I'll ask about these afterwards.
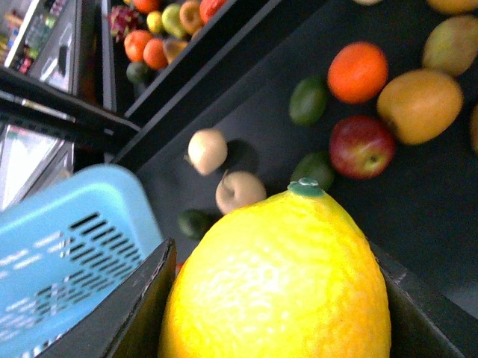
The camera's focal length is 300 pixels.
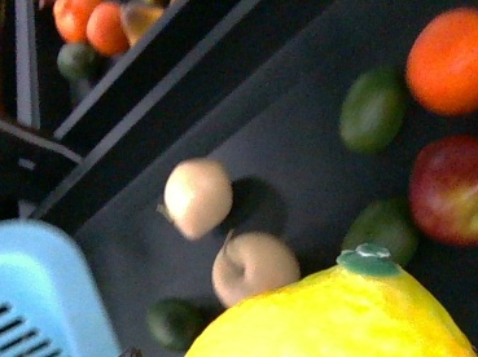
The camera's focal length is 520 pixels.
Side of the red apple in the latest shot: right.
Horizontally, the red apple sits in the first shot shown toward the right.
